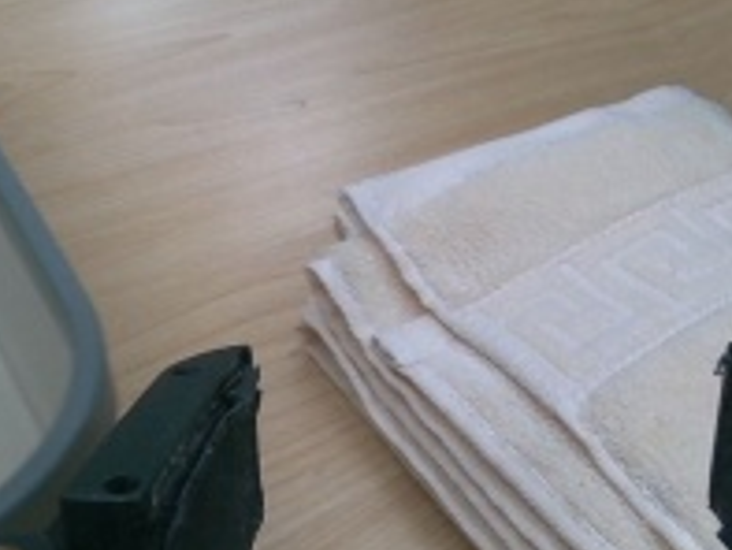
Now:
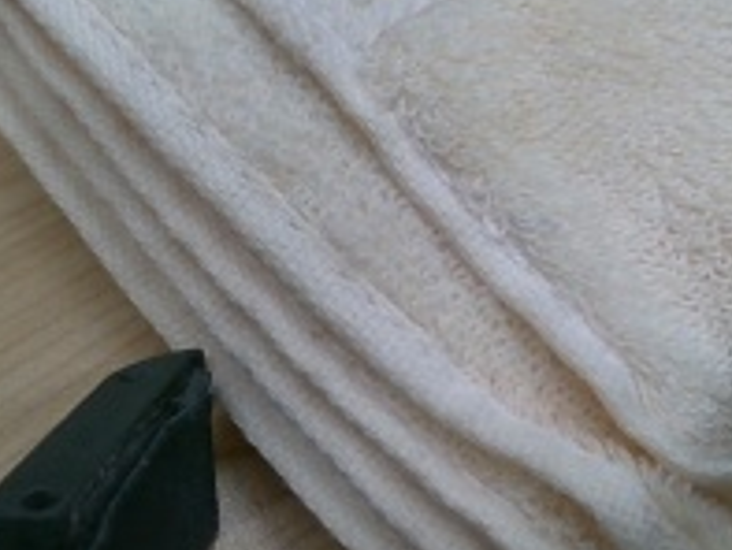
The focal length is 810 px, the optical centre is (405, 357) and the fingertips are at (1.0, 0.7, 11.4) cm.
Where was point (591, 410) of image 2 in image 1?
out of view
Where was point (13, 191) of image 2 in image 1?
[382, 473]
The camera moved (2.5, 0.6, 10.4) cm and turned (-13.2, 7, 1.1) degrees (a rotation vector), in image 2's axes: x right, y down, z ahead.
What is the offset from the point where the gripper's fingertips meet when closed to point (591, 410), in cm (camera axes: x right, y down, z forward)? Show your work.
Same point in image 1: out of view, so can't triangulate
Estimated depth ≈ 8.3 cm
Right of the camera = (x - centre x) × depth / focal length = (591 - 405) × 8.3 / 810 = 1.9 cm
Down from the camera = (y - centre y) × depth / focal length = (410 - 357) × 8.3 / 810 = 0.5 cm
Offset = (right, down, depth) - fingertips = (1.9, 0.5, 8.3) - (1.0, 0.7, 11.4) = (0.9, -0.2, -3.1) cm
Between the fingers? maybe
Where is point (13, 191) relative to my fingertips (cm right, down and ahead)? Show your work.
Same point in image 1: (382, 473)
Lens distortion: small
Without the rotation = (382, 473) rotated by (13.2, -7, -1.1) degrees = (283, 287)
Shift in x = 283 - 13 = 270 px
Pixels from centre = 283 - 405 = -122 px
Depth = (focal length × move right - pixels from centre × move ahead) / shift = (810 × 2.5 - (-122) × 10.4) / 270 = (2025 - (-1268.8)) / 270 = 3293.8 / 270 = 12.2 cm
Right of the camera = (x - centre x) × depth / focal length = (13 - 405) × 12.2 / 810 = -5.9 cm
Down from the camera = (y - centre y) × depth / focal length = (191 - 357) × 12.2 / 810 = -2.5 cm
Offset = (right, down, depth) - fingertips = (-5.9, -2.5, 12.2) - (1.0, 0.7, 11.4) = (-6.9, -3.2, 0.8) cm
Between the fingers? no
